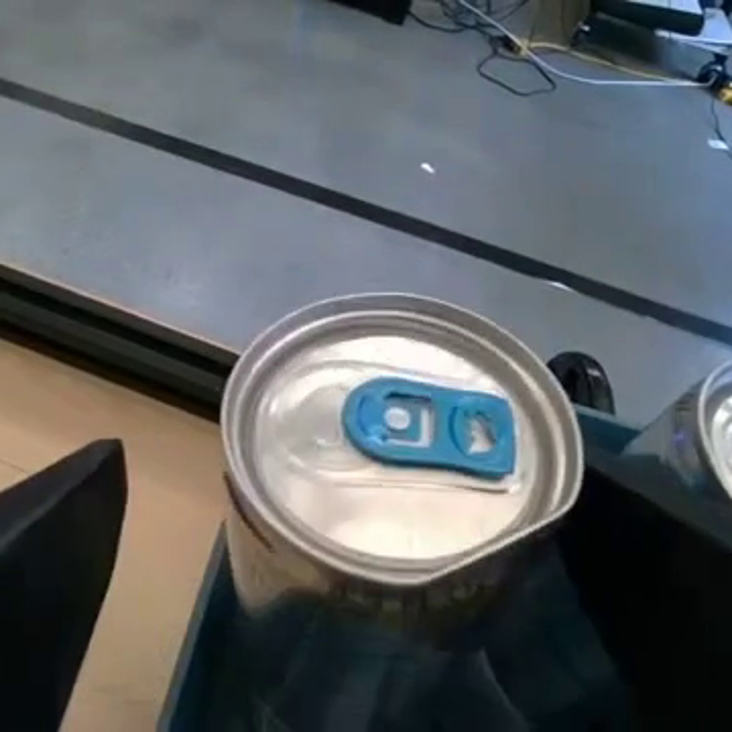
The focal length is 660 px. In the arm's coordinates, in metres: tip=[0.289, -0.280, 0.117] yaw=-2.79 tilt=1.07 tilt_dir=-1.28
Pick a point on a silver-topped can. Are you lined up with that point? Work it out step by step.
Silver-topped can: at (401, 440)
Where the gripper would land, going straight down: (350, 478)
Gap right in the picture ≈ 0.004 m
Gap up in the picture ≈ -0.004 m
Picture right, in the arm's axes = (cos(yaw), sin(yaw)) = (cos(-2.79), sin(-2.79)) = (-0.939, -0.344)
Picture up, in the arm's axes = (-sin(yaw), cos(yaw)) = (0.344, -0.939)
Move = gap right * picture right + gap up * picture up = 0.004 * (-0.939, -0.344) + (-0.004) * (0.344, -0.939) = (-0.005, 0.002) m
Target = tip + move = (0.289, -0.280) + (-0.005, 0.002) = (0.284, -0.278) m
Distance to move = sqrt((-0.005)^2 + 0.002^2) = 0.005 m
Lined up (within 0.02 m)? 0.005 < 0.02, so yes
